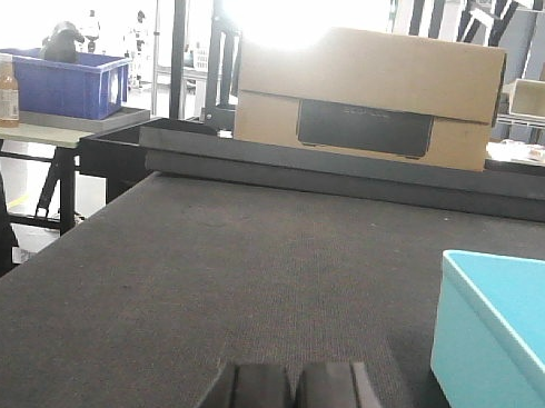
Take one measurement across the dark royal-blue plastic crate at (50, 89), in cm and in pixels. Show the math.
Actual size: about 13.5 cm
Edges: (48, 113), (53, 61)
Apparent size = sqrt((53 - 48)^2 + (113 - 61)^2) = 52 px
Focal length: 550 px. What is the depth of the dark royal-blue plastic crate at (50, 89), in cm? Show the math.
Depth = focal length * actual size / apparent size = 550 * 13.5 / 52 = 142.8 cm
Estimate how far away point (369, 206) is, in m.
0.940
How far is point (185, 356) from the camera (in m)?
0.427
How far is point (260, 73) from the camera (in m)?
0.939
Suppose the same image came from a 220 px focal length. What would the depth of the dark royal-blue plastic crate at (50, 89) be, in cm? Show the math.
Depth = focal length * actual size / apparent size = 220 * 13.5 / 52 = 57.1 cm
